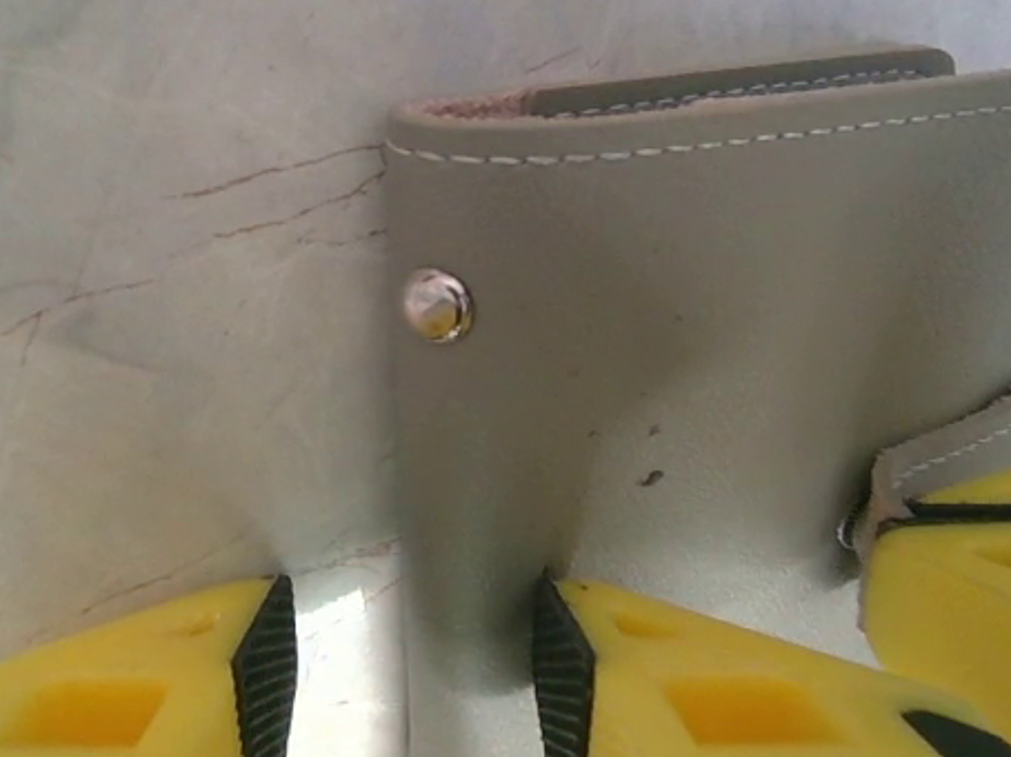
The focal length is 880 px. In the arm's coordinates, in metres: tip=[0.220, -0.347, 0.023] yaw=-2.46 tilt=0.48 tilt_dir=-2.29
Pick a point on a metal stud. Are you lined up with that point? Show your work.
Metal stud: pixel (434, 305)
Going straight down, the gripper lands at: (414, 623)
Gap right in the picture ≈ -0.001 m
Gap up in the picture ≈ 0.038 m
Picture right, in the arm's axes = (cos(yaw), sin(yaw)) = (cos(-2.46), sin(-2.46)) = (-0.777, -0.630)
Picture up, in the arm's axes = (-sin(yaw), cos(yaw)) = (0.630, -0.777)
Move = gap right · picture right + gap up · picture up = -0.001 · (-0.777, -0.630) + 0.038 · (0.630, -0.777) = (0.025, -0.029) m
New position = tip + move = (0.220, -0.347) + (0.025, -0.029) = (0.245, -0.376) m
Length of the move = √(0.025² + (-0.029)²) = 0.038 m
Lined up (within 0.02 m)? 0.038 ≥ 0.02, so no
